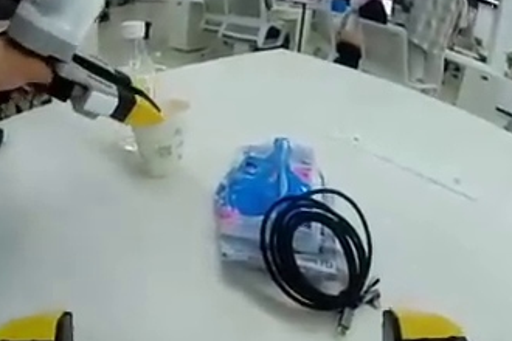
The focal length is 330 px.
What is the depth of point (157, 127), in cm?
37.5
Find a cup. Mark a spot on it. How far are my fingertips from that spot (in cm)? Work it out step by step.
Where the fingertips would meet: pixel (254, 309), depth ≈ 12.8 cm
Cup: pixel (160, 141), depth ≈ 38.6 cm
Forward = object depth - fingertip depth = 38.6 - 12.8 = 25.8 cm
Right of the fingertips ≈ -9.1 cm
Down from the fingertips ≈ -9.6 cm
Total distance = √(forward² + right² + down²) = √(25.8² + (-9.1)² + (-9.6)²) = 29.0 cm
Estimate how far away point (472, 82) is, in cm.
222.9
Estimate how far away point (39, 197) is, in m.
0.348
